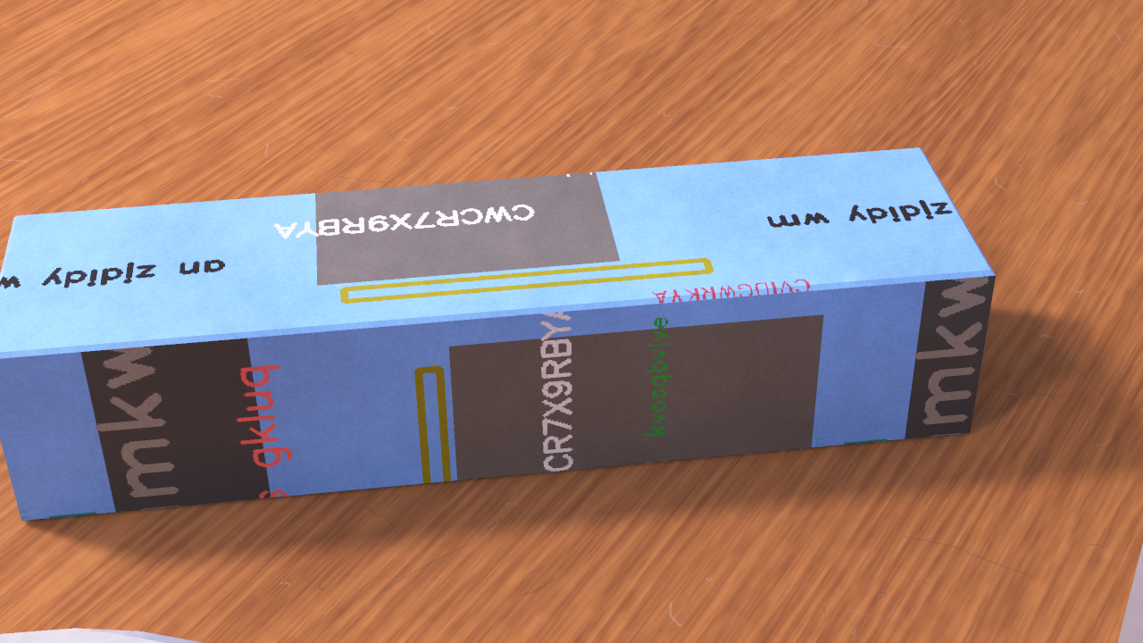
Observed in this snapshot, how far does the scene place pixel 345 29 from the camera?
48.6 centimetres

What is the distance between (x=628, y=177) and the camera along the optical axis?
1.131 ft

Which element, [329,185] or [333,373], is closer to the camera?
[333,373]

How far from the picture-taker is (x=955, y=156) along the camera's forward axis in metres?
0.426

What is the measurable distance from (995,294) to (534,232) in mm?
112

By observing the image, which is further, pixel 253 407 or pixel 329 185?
pixel 329 185

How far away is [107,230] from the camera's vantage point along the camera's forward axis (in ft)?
1.085

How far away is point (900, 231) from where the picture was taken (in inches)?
12.91

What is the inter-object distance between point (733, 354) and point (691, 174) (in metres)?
0.044

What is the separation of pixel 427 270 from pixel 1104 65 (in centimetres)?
23.1

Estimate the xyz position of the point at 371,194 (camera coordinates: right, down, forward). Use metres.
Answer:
(-0.039, -0.025, 0.340)

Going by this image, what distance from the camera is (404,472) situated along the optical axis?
326mm

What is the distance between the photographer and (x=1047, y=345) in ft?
1.192

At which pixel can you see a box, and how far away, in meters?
[483, 329], 0.309 meters

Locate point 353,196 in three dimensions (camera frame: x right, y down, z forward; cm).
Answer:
(-4.3, -2.4, 34.0)

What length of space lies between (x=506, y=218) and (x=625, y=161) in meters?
0.099

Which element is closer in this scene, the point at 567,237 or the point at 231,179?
the point at 567,237

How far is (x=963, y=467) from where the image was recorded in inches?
13.07
